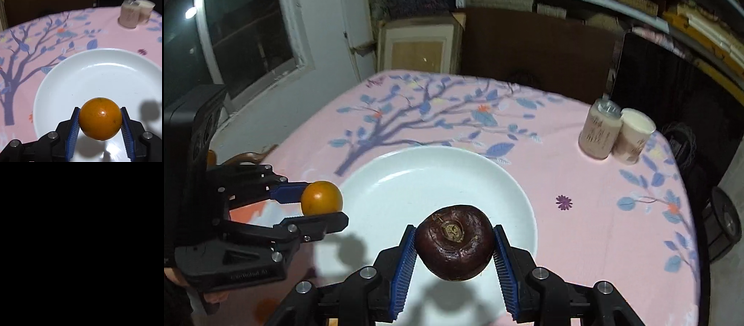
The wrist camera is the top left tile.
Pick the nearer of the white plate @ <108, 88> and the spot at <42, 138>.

the spot at <42, 138>

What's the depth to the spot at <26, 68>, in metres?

0.296 m

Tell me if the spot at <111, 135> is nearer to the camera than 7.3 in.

yes

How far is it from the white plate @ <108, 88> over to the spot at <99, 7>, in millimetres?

1103 mm

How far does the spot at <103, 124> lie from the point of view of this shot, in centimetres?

9.4 cm

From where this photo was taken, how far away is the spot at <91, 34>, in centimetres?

37.0 cm

